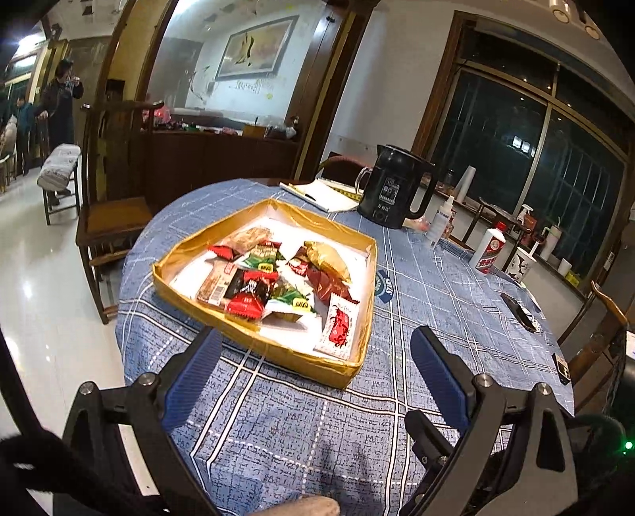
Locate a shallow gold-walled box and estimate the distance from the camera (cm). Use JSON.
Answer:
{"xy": [278, 351], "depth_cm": 19.0}

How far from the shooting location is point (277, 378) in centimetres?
19.7

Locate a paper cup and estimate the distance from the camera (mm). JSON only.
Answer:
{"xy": [520, 265], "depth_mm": 601}

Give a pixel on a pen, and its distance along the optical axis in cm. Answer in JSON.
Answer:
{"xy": [309, 196], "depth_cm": 67.5}

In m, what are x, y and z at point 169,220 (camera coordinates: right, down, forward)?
(-0.255, -0.072, 0.368)

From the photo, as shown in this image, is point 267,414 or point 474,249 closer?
point 267,414

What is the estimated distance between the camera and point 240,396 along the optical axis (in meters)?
0.169

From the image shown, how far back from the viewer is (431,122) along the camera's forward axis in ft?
4.756

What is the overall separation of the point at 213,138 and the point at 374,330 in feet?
4.417

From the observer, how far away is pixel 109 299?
93.1cm

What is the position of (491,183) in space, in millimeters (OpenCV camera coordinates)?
(1260, -555, 1349)

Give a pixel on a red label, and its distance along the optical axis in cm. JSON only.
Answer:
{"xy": [489, 250], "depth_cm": 60.7}

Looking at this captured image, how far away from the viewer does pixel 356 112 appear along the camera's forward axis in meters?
1.803

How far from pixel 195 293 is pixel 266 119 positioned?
169.4 centimetres

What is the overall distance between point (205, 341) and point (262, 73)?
5.828ft

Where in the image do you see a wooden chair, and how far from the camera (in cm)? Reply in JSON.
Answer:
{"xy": [114, 214], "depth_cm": 79.7}

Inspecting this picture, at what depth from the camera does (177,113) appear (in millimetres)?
1070

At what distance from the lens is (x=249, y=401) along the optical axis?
0.550 feet

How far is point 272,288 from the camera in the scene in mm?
243

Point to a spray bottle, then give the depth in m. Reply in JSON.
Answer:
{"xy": [440, 222], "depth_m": 0.617}

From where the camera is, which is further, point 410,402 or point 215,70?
point 215,70

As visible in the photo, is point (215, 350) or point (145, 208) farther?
point (145, 208)

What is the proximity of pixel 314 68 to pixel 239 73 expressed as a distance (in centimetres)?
60.0
